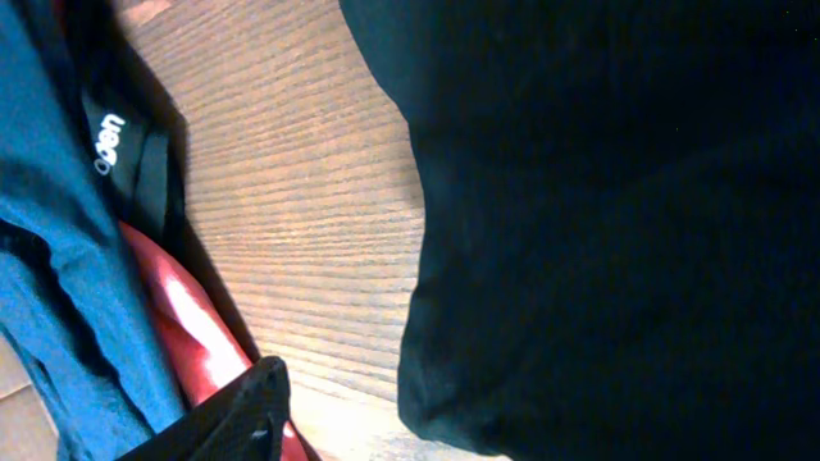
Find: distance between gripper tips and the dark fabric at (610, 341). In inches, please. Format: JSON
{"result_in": 2.2}
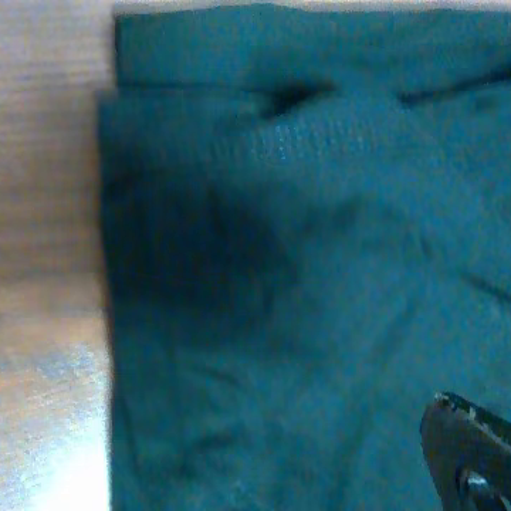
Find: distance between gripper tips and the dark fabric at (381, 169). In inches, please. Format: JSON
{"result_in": 6.5}
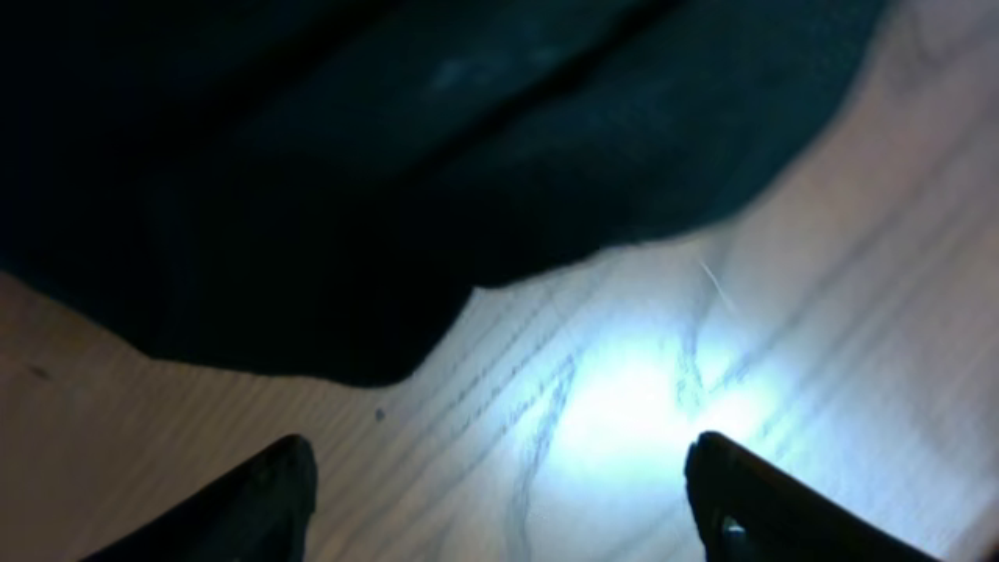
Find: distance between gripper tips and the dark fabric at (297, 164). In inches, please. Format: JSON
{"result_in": 4.7}
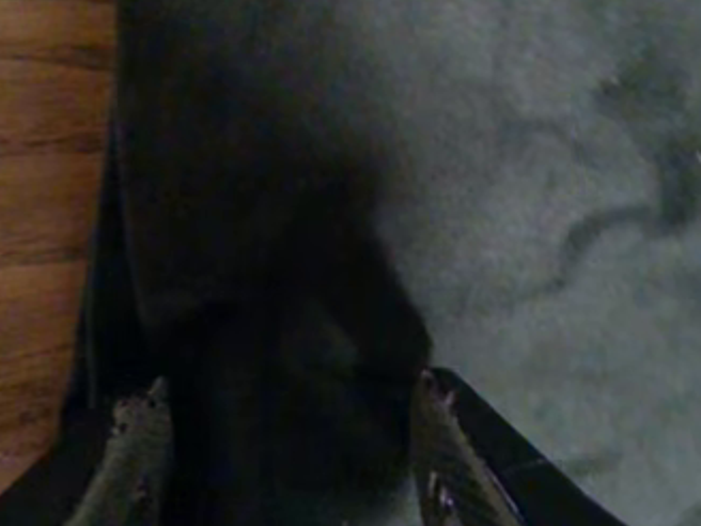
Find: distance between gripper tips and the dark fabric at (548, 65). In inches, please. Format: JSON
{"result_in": 2.8}
